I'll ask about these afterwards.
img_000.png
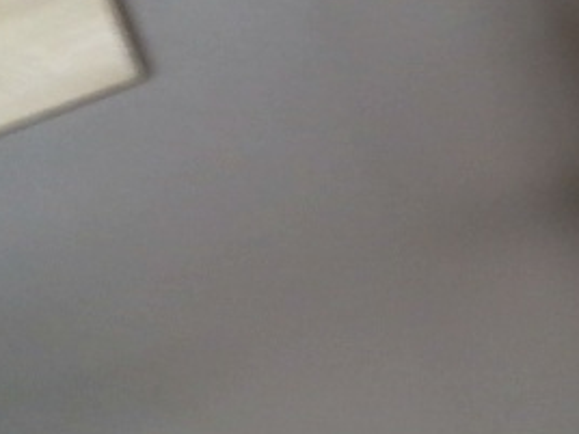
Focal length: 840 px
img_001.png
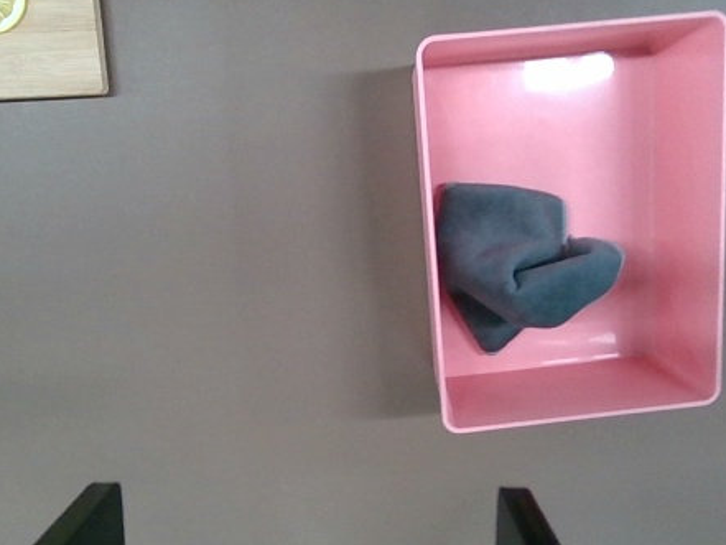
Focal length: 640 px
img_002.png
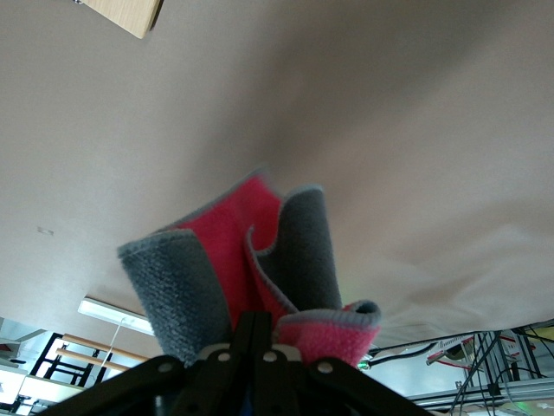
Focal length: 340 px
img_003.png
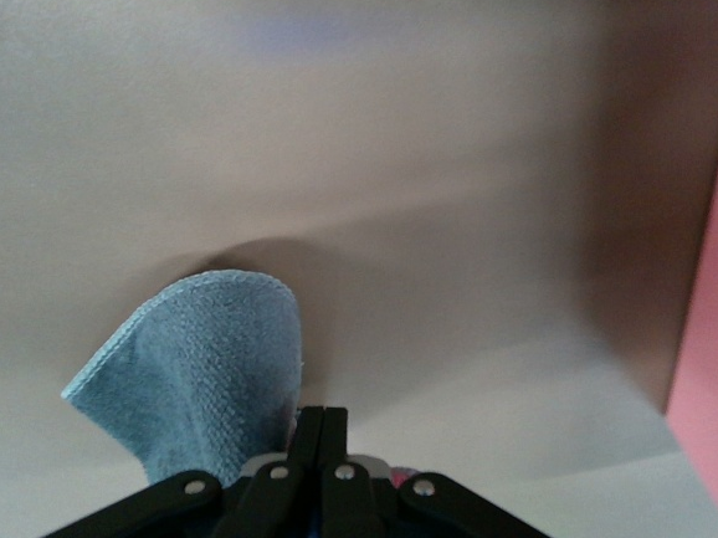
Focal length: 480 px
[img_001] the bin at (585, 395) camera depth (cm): 57.0
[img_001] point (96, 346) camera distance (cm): 60.9
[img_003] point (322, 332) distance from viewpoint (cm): 23.6
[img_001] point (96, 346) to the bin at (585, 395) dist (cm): 45.9
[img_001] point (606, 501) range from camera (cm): 67.2
